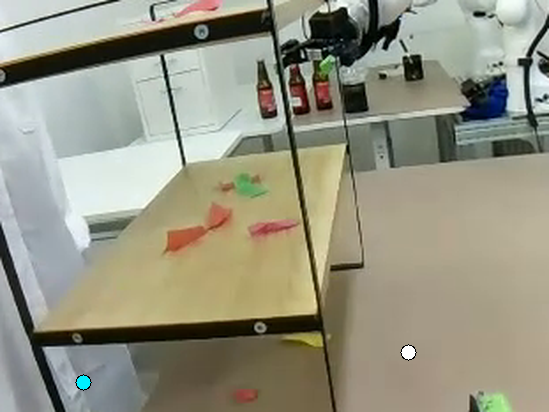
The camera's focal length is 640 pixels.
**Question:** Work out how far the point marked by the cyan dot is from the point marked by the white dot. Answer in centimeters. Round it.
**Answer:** 37cm.

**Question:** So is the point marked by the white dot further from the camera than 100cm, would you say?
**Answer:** No.

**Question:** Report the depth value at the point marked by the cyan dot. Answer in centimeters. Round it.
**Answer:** 70cm.

